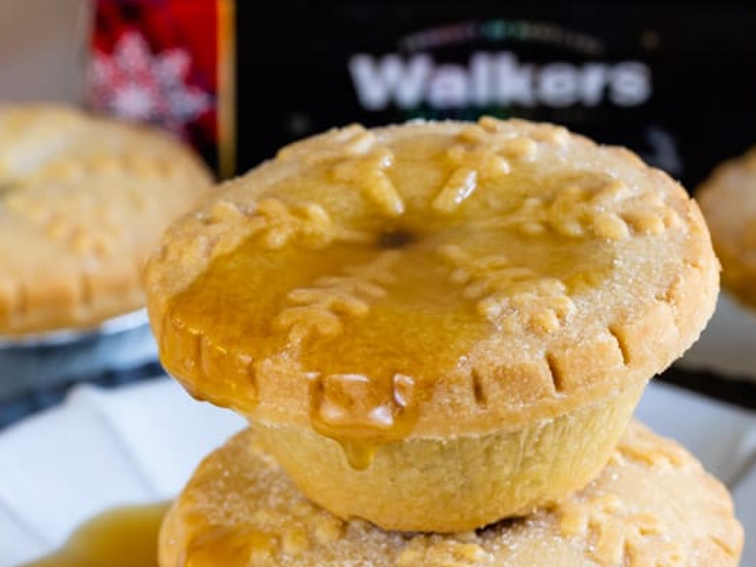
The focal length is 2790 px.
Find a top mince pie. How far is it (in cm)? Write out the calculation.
Location: (435, 311)
Opposite edges: (156, 332), (715, 289)
Span in pixels = sqrt((715 - 156)**2 + (332 - 289)**2) = 561 px
Real span ~ 6.5 cm
Depth = focal length * real span / span in pixels = 2790 * 6.5 / 561 = 32.3 cm
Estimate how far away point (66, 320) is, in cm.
45.1
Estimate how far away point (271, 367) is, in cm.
31.5
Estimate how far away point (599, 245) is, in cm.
32.9
